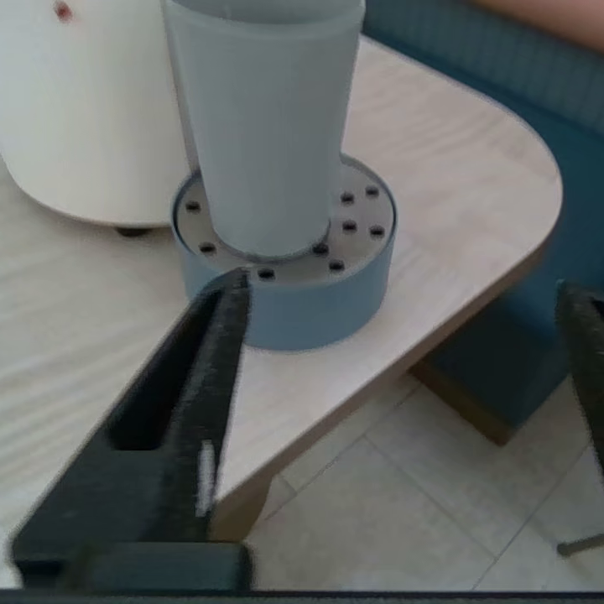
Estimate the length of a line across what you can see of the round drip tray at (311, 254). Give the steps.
True size ≈ 10.3 cm
Edges: (183, 269), (392, 245)
Size in pixels = √((392 − 183)² + (269 − 245)²) = 210 px
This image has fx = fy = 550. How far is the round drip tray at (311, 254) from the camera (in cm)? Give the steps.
Distance from the camera = focal length × true size / size in pixels = 550 × 10.3 / 210 = 27.0 cm
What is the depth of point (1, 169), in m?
0.37
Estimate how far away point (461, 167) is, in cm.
41.1
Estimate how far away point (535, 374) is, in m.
0.79
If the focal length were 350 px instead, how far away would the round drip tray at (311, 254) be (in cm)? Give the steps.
Distance from the camera = focal length × true size / size in pixels = 350 × 10.3 / 210 = 17.2 cm
